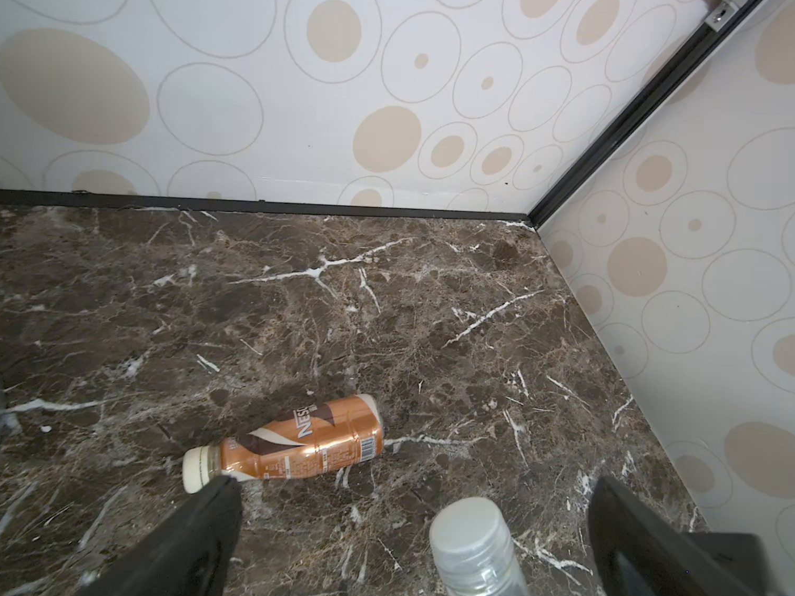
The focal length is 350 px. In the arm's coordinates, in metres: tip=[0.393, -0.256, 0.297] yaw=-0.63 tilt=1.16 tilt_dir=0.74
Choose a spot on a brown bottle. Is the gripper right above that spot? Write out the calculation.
Brown bottle: pixel (325, 437)
Where the gripper would land: (270, 560)
Error right in the picture ≈ 0.020 m
Error up in the picture ≈ 0.080 m
Picture right, in the arm's axes = (cos(yaw), sin(yaw)) = (cos(-0.63), sin(-0.63)) = (0.808, -0.589)
Picture up, in the arm's axes = (-sin(yaw), cos(yaw)) = (0.589, 0.808)
Move = error right · picture right + error up · picture up = 0.020 · (0.808, -0.589) + 0.080 · (0.589, 0.808) = (0.063, 0.053) m
Goal = tip + move = (0.393, -0.256) + (0.063, 0.053) = (0.456, -0.203) m
Distance to move = √(0.063² + 0.053²) = 0.082 m
Lined up (within 0.02 m)? 0.082 ≥ 0.02, so no
